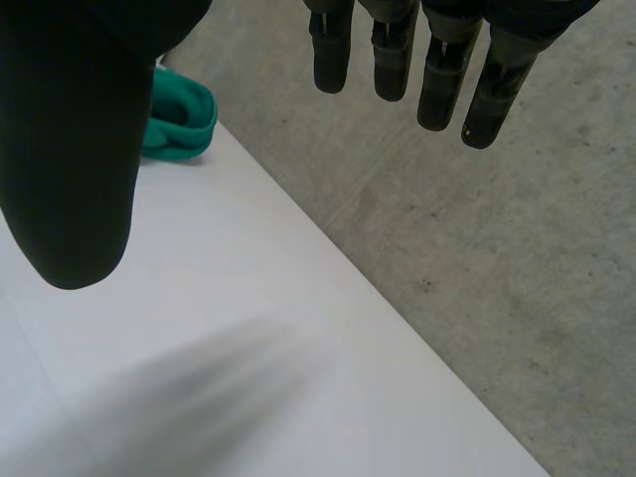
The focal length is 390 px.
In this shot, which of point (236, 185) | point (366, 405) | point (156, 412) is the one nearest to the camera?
point (156, 412)

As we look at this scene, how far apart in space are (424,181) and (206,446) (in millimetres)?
514

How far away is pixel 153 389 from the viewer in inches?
13.64

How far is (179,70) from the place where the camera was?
90.3 cm

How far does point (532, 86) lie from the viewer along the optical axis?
579 millimetres

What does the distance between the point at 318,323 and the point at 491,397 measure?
337 millimetres

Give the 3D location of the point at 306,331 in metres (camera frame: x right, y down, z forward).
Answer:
(-0.010, 0.127, 0.520)

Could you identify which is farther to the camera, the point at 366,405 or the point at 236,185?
the point at 236,185

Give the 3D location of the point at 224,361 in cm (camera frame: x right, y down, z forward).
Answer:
(-9.5, 13.2, 41.0)

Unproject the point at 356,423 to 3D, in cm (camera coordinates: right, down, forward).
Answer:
(4.9, 22.2, 46.0)

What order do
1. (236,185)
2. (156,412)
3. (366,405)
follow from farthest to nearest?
(236,185)
(366,405)
(156,412)

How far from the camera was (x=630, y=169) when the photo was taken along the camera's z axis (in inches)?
21.07

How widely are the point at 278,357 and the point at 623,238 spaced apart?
50.5 cm

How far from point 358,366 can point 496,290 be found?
0.268m

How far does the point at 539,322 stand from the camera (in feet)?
1.980

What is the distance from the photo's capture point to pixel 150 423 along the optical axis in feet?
1.063

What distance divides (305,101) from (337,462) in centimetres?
61.0

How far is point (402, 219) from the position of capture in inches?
27.15

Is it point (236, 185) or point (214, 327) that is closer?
point (214, 327)

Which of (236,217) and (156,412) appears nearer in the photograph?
(156,412)

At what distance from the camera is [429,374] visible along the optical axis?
0.618 m

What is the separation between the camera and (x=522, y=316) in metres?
0.614

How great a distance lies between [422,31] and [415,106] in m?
0.119
